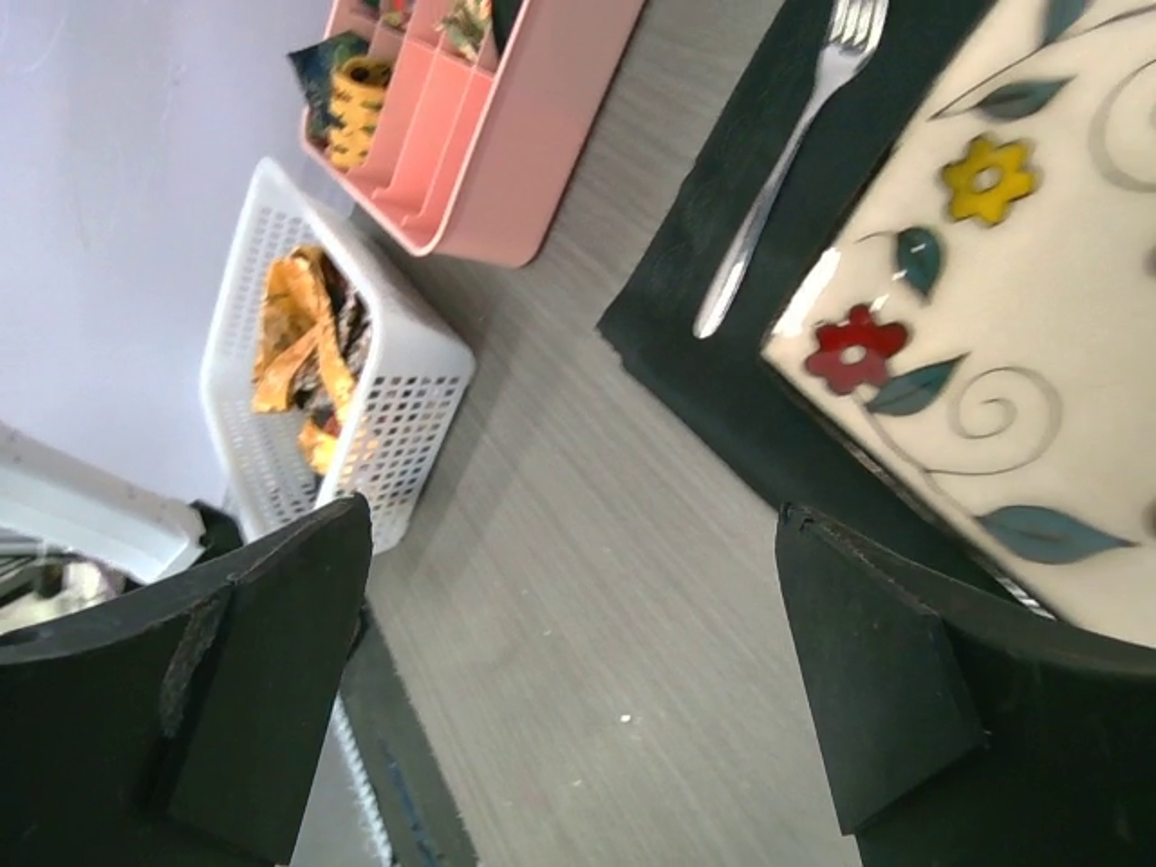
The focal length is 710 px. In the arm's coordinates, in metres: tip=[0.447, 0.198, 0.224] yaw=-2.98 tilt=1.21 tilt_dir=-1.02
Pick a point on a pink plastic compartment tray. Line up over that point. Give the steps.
Pink plastic compartment tray: at (475, 149)
Where the gripper would land: (906, 536)
Gap right in the image: about -0.203 m
Gap up in the image: about 0.225 m
Image right, in the arm's axes = (cos(yaw), sin(yaw)) = (cos(-2.98), sin(-2.98)) = (-0.987, -0.161)
Image up, in the arm's axes = (-sin(yaw), cos(yaw)) = (0.161, -0.987)
Move = gap right * image right + gap up * image up = -0.203 * (-0.987, -0.161) + 0.225 * (0.161, -0.987) = (0.237, -0.189) m
Goal = tip + move = (0.447, 0.198) + (0.237, -0.189) = (0.684, 0.009) m
Distance to move = sqrt(0.237^2 + (-0.189)^2) = 0.303 m
Already lined up (within 0.02 m)? 0.303 >= 0.02, so no
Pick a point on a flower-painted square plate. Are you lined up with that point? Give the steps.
Flower-painted square plate: at (969, 329)
Where the gripper would land: (906, 536)
Gap right in the image: about 0.030 m
Gap up in the image: about 0.078 m
Image right, in the arm's axes = (cos(yaw), sin(yaw)) = (cos(-2.98), sin(-2.98)) = (-0.987, -0.161)
Image up, in the arm's axes = (-sin(yaw), cos(yaw)) = (0.161, -0.987)
Move = gap right * image right + gap up * image up = 0.030 * (-0.987, -0.161) + 0.078 * (0.161, -0.987) = (-0.017, -0.082) m
Goal = tip + move = (0.447, 0.198) + (-0.017, -0.082) = (0.430, 0.116) m
Distance to move = sqrt((-0.017)^2 + (-0.082)^2) = 0.084 m
Lined up (within 0.02 m)? 0.084 >= 0.02, so no
